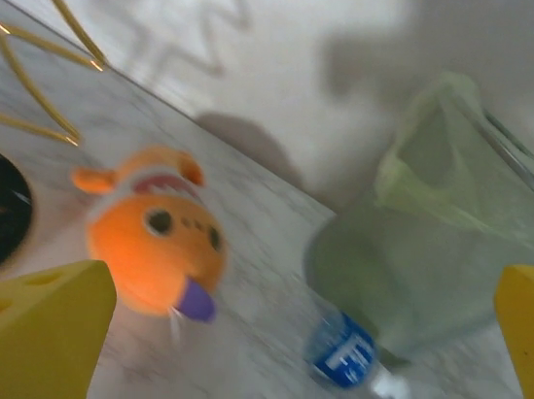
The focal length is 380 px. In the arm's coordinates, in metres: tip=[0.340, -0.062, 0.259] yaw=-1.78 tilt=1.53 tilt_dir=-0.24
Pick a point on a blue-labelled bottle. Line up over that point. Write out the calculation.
Blue-labelled bottle: pixel (345, 350)
Spot straight below the gripper: below the image
Offset right in the image ≈ 0.202 m
Offset up in the image ≈ 0.150 m
Image right, in the arm's axes = (cos(yaw), sin(yaw)) = (cos(-1.78), sin(-1.78)) = (-0.208, -0.978)
Image up, in the arm's axes = (-sin(yaw), cos(yaw)) = (0.978, -0.208)
Move = offset right × image right + offset up × image up = 0.202 × (-0.208, -0.978) + 0.150 × (0.978, -0.208) = (0.105, -0.229) m
Goal = tip + move = (0.340, -0.062) + (0.105, -0.229) = (0.445, -0.291) m
Distance to move = √(0.105² + (-0.229)²) = 0.252 m
Already lined up (within 0.02 m)? 0.252 ≥ 0.02, so no
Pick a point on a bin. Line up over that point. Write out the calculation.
Bin: pixel (447, 253)
Spot straight below the gripper: below the image
Offset right in the image ≈ 0.225 m
Offset up in the image ≈ 0.200 m
Image right, in the arm's axes = (cos(yaw), sin(yaw)) = (cos(-1.78), sin(-1.78)) = (-0.208, -0.978)
Image up, in the arm's axes = (-sin(yaw), cos(yaw)) = (0.978, -0.208)
Move = offset right × image right + offset up × image up = 0.225 × (-0.208, -0.978) + 0.200 × (0.978, -0.208) = (0.149, -0.262) m
Goal = tip + move = (0.340, -0.062) + (0.149, -0.262) = (0.489, -0.324) m
Distance to move = √(0.149² + (-0.262)²) = 0.301 m
Already lined up (within 0.02 m)? 0.301 ≥ 0.02, so no
